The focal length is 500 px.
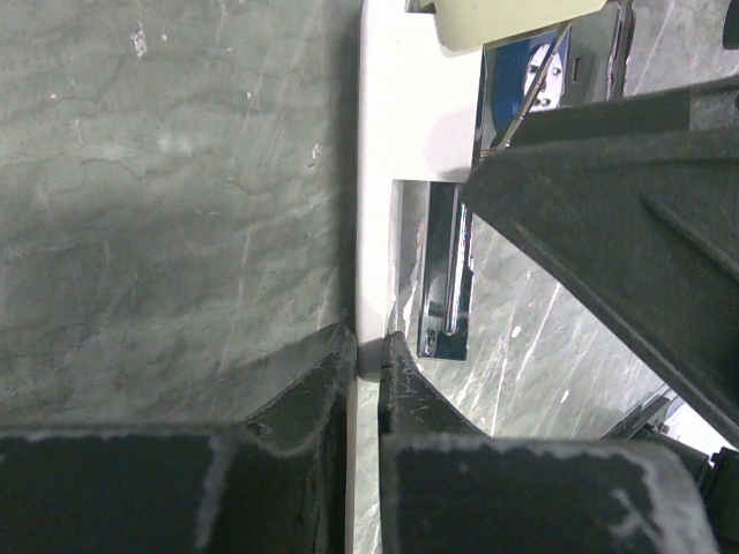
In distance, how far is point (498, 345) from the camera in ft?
0.764

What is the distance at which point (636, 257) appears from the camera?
96 millimetres

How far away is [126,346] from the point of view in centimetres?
11.1

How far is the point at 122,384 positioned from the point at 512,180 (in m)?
0.096

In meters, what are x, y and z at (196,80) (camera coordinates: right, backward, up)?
(-0.036, -0.106, 0.041)

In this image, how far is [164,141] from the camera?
0.344 ft

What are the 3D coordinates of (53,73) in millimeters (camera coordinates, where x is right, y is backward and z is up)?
(-55, -89, 35)

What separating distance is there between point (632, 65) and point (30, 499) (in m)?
0.295

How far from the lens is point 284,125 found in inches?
4.82

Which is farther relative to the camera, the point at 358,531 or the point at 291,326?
the point at 291,326

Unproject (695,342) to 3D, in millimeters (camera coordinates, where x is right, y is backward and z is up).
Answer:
(66, -97, -13)

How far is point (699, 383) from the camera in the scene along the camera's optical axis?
9.5cm

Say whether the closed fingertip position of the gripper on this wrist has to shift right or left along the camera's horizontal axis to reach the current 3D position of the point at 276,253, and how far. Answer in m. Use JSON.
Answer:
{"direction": "left", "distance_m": 0.026}

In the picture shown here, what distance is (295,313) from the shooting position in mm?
142

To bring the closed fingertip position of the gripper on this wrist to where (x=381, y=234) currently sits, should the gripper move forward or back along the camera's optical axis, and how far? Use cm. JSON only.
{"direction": "back", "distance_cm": 2.3}

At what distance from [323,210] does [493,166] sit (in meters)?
0.053

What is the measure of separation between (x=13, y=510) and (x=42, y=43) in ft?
0.275

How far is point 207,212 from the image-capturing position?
0.378 feet

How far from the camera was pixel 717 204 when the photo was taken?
87mm

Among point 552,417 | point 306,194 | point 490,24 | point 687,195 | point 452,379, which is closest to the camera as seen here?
point 687,195

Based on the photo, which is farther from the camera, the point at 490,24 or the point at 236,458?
the point at 490,24

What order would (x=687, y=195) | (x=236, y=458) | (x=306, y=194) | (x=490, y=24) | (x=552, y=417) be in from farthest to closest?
(x=552, y=417), (x=306, y=194), (x=490, y=24), (x=687, y=195), (x=236, y=458)

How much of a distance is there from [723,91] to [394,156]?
91mm

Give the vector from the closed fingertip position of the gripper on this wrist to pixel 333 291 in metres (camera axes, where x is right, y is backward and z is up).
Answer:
(-0.012, 0.000, 0.014)

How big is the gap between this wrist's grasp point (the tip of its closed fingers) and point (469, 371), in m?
0.087

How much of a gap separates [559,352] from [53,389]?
0.259m

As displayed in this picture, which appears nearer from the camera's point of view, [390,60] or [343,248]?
[390,60]
